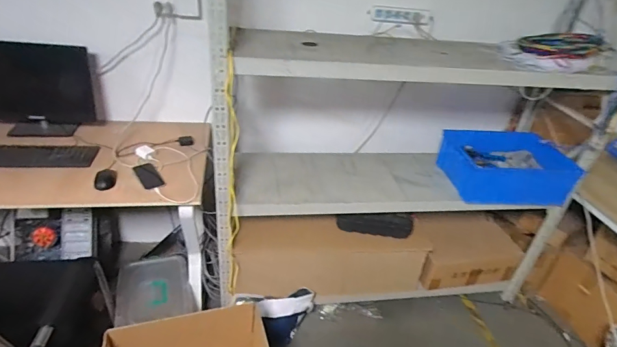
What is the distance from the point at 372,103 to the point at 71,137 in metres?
1.350

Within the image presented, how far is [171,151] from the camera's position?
1.517m

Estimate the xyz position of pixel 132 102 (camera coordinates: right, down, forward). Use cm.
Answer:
(-73.1, -29.6, 155.4)

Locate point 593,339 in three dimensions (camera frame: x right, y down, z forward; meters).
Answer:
(1.367, 0.795, 1.789)

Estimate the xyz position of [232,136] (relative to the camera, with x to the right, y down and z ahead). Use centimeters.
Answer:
(-24.3, -12.0, 119.9)

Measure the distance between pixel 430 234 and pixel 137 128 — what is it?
1356 mm

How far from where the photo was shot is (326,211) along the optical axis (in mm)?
1489

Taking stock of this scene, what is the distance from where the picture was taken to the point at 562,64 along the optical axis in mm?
1285

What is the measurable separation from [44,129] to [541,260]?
2.461 m

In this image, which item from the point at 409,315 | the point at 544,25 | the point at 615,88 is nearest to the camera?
the point at 615,88

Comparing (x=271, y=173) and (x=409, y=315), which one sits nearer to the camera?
(x=271, y=173)

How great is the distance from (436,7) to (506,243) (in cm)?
119.8

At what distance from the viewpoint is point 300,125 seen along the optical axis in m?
1.882

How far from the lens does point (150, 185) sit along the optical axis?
133.5 cm

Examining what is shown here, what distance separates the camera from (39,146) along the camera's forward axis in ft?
4.716

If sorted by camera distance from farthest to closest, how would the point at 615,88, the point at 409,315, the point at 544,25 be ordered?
the point at 409,315, the point at 544,25, the point at 615,88

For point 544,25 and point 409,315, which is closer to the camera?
point 544,25

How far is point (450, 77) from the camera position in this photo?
4.522ft

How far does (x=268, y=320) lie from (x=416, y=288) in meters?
0.731

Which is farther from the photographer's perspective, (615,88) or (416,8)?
(416,8)

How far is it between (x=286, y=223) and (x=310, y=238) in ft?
0.465

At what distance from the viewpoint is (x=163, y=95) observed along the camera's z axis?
5.140 feet

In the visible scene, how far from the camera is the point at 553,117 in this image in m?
1.823
